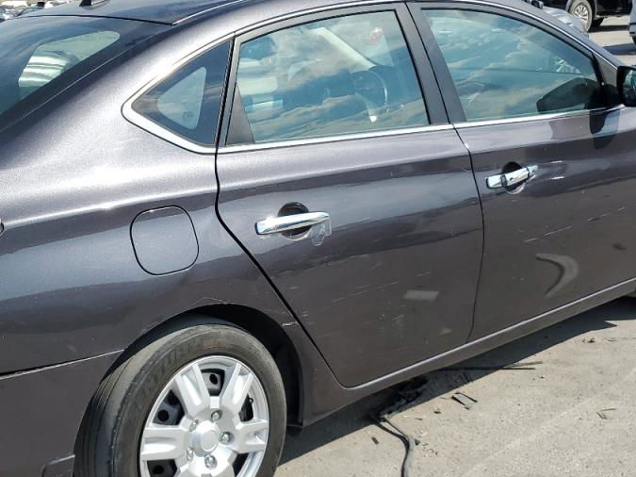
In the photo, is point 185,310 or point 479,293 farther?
point 479,293

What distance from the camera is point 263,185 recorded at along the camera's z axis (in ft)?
10.2

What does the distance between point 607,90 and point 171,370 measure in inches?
97.4

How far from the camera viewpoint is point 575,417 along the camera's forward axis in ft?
13.4

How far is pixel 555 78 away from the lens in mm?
4288

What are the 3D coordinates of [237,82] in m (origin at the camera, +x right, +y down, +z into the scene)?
(-0.25, -0.49, 3.20)

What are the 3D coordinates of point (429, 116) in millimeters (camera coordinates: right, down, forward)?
(394, -437, 3702)

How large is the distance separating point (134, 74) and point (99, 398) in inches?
38.0

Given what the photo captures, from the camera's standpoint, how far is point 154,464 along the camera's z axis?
2.98 metres

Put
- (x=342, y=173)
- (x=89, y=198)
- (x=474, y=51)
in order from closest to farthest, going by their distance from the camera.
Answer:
(x=89, y=198) → (x=342, y=173) → (x=474, y=51)

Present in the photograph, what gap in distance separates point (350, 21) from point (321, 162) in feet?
1.98

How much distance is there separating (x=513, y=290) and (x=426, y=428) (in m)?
0.63

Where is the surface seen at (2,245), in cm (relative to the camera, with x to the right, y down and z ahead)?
(-83, 2, 259)

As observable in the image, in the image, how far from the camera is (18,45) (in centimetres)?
348

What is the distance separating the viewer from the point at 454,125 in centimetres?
375

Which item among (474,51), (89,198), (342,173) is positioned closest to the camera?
(89,198)

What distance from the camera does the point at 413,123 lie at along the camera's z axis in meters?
3.65

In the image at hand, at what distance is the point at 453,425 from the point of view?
13.2 ft

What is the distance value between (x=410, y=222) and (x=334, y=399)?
2.13ft

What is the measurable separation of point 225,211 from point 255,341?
428mm

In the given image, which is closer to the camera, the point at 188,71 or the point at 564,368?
the point at 188,71

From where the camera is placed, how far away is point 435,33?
12.5ft
